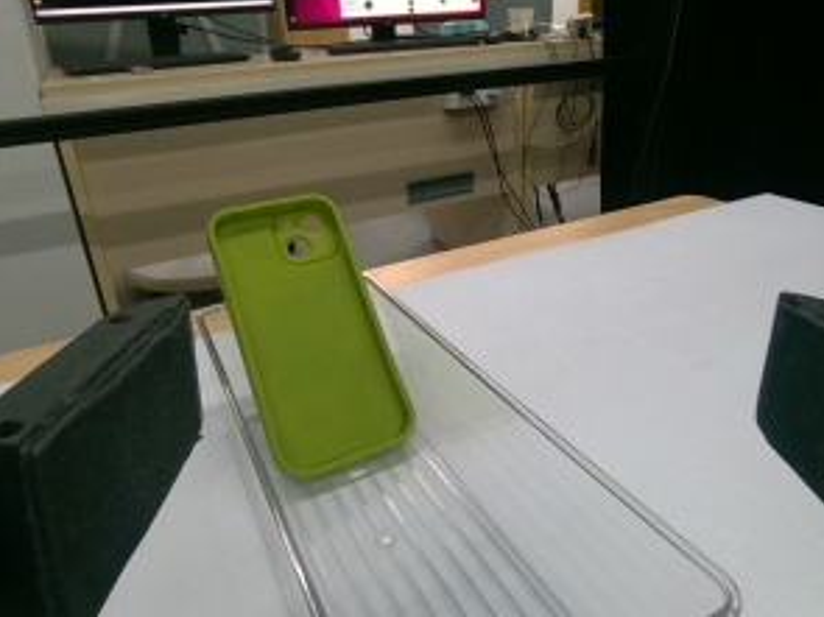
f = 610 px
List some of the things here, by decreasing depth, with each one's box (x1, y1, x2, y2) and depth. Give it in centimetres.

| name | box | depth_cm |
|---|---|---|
| green phone case | [207, 195, 416, 477] | 31.7 |
| clear plastic tray | [201, 282, 740, 617] | 28.1 |

